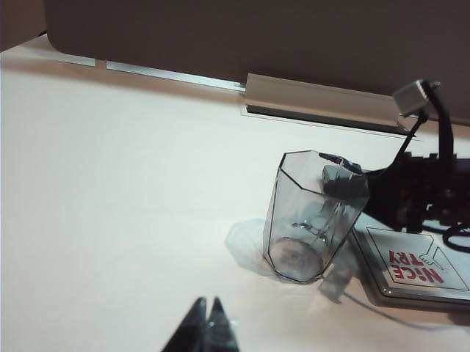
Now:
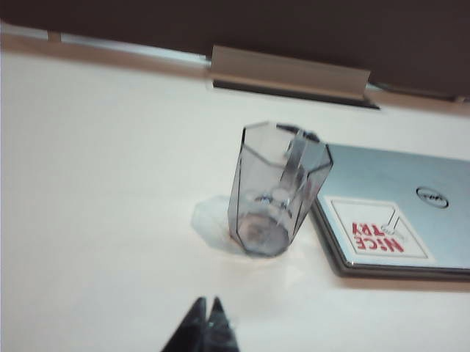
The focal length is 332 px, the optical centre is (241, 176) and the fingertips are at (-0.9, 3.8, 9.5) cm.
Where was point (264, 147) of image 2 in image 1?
[301, 174]
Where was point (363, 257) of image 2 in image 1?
[400, 286]
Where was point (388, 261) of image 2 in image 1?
[427, 291]
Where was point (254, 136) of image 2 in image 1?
[295, 164]
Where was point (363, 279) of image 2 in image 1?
[400, 309]
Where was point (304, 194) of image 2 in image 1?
[340, 222]
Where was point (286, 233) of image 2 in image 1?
[320, 260]
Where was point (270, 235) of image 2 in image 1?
[304, 261]
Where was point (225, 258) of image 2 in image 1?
[255, 279]
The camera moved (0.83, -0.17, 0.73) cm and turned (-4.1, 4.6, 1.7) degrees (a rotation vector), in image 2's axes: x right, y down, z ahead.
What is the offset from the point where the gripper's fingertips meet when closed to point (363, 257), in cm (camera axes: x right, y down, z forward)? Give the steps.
Same point in image 1: (400, 286)
Lens distortion: small
Without the rotation = (400, 286) rotated by (4.1, -4.6, -1.7) degrees = (368, 253)
Shift in x = 368 − 363 = 5 px, too small to triangulate
Estimated depth ≈ 30.6 cm
Right of the camera ≈ 11.1 cm
Down from the camera ≈ 7.3 cm
From the fingertips = (right, down, depth) − fingertips = (11.1, 7.3, 30.6) − (-0.9, 3.8, 9.5) = (12.0, 3.5, 21.1) cm
Would the fingertips close on that exact spot? no
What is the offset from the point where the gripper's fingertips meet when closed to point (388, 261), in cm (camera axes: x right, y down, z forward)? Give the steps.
Same point in image 1: (427, 291)
Lens distortion: small
Without the rotation = (427, 291) rotated by (4.1, -4.6, -1.7) degrees = (393, 256)
Shift in x = 393 − 388 = 5 px, too small to triangulate
Estimated depth ≈ 30.8 cm
Right of the camera ≈ 13.5 cm
Down from the camera ≈ 7.8 cm
From the fingertips = (right, down, depth) − fingertips = (13.5, 7.8, 30.8) − (-0.9, 3.8, 9.5) = (14.4, 4.0, 21.3) cm
Would the fingertips close on that exact spot? no
